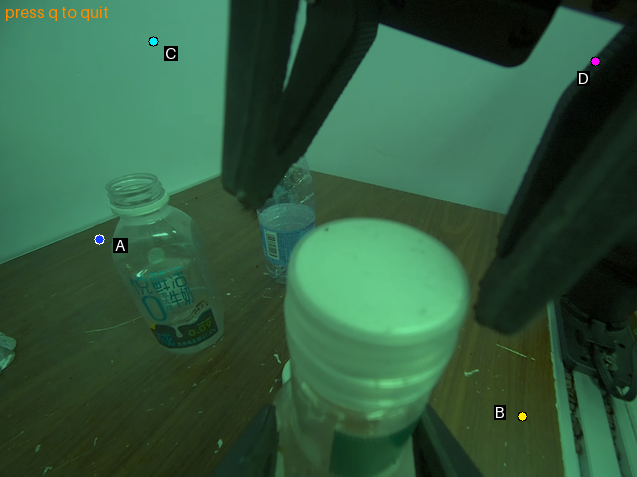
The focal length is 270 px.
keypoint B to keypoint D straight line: 27.5 cm
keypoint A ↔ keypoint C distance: 34.6 cm
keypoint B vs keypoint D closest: keypoint D
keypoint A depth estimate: 46.7 cm
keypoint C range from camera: 53.6 cm
